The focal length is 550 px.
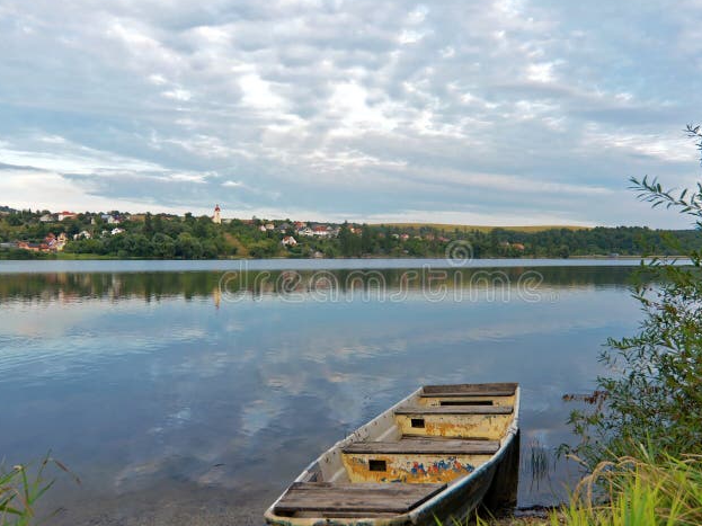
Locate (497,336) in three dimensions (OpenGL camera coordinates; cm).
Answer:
(973, -486, -3549)

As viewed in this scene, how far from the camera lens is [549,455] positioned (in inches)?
534

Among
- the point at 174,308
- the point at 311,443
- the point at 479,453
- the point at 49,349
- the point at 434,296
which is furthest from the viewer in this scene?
the point at 434,296

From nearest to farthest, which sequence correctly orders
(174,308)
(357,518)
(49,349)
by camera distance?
1. (357,518)
2. (49,349)
3. (174,308)

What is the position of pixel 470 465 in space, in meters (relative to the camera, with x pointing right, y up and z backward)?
(2.13, -3.61, -9.54)

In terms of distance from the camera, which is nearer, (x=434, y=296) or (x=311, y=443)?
(x=311, y=443)

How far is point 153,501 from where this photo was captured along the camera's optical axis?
11.8 m

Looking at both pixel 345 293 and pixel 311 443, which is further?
pixel 345 293

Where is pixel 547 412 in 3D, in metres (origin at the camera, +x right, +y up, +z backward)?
(6.70, -5.12, -18.13)

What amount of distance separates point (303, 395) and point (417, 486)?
1300 cm

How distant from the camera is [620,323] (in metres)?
40.7

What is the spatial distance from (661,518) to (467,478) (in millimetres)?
5307

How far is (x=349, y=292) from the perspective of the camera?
6744cm

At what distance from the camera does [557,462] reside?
1316 cm

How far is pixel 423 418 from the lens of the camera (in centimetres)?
1279

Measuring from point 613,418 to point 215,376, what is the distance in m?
19.5

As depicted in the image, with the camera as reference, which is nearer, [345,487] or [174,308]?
[345,487]

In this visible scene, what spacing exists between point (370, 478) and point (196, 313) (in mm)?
39035

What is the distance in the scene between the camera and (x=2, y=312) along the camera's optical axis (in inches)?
1772

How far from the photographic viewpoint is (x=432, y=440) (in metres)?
10.9

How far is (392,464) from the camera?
32.3ft

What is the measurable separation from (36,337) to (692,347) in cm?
3671

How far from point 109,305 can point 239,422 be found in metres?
38.3
